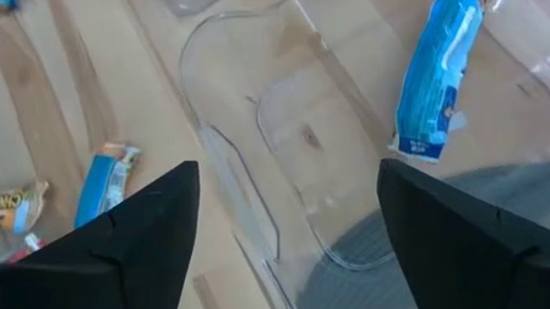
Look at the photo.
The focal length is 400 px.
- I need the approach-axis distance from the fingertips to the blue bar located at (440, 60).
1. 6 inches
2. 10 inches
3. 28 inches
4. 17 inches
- 1
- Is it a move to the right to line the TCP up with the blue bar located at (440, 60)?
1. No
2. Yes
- 2
